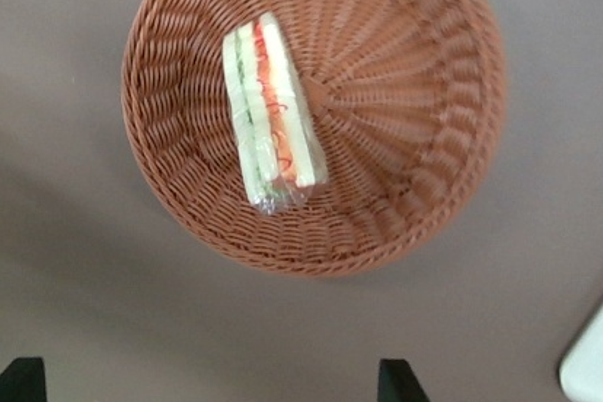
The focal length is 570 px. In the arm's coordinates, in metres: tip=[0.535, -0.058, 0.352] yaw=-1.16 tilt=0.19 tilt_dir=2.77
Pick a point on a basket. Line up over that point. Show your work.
Basket: pixel (386, 18)
Going straight down, the gripper lands at: (285, 159)
Gap right in the picture ~ 0.070 m
Gap up in the picture ~ 0.092 m
Picture right, in the arm's axes = (cos(yaw), sin(yaw)) = (cos(-1.16), sin(-1.16)) = (0.399, -0.917)
Picture up, in the arm's axes = (-sin(yaw), cos(yaw)) = (0.917, 0.399)
Move = gap right * picture right + gap up * picture up = 0.070 * (0.399, -0.917) + 0.092 * (0.917, 0.399) = (0.112, -0.027) m
Target = tip + move = (0.535, -0.058) + (0.112, -0.027) = (0.647, -0.085) m
Distance to move = sqrt(0.112**2 + (-0.027)**2) = 0.115 m
Lined up to begin with (within 0.02 m)? 0.115 >= 0.02, so no
